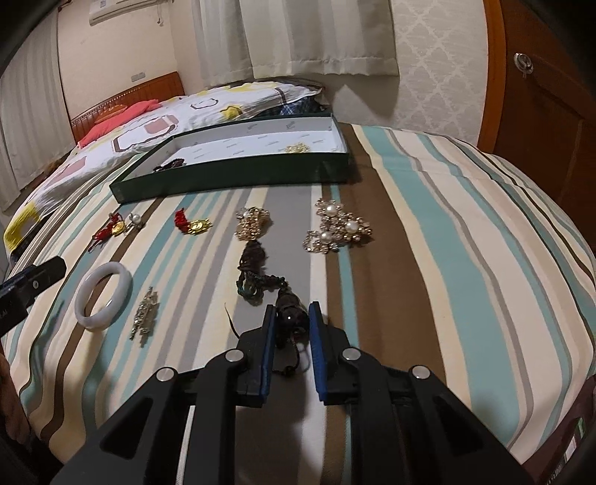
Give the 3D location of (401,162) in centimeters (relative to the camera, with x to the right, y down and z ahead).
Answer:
(14.9, -12.4, 26.2)

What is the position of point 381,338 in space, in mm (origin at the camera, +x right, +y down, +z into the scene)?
(50, 46, 112)

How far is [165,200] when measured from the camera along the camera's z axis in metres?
0.25

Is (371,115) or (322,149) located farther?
(371,115)

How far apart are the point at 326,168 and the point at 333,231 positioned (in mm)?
91

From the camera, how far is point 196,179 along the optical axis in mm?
238

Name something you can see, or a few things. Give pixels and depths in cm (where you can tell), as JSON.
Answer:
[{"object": "dark beaded necklace", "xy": [253, 276]}, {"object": "silver brooch", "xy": [145, 315], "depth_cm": 13.3}, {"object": "gold brooch", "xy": [251, 222], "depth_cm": 18.1}]

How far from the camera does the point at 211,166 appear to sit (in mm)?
225

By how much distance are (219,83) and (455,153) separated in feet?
5.13

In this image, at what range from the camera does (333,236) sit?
162 mm

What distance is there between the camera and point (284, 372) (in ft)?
0.35

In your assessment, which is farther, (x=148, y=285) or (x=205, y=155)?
(x=205, y=155)

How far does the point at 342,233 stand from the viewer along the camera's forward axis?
0.16 meters

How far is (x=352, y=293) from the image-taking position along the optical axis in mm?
136

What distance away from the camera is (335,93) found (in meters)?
0.83

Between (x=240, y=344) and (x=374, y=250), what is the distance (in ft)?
0.38

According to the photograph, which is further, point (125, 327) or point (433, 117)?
point (433, 117)

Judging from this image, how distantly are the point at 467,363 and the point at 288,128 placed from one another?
420 mm
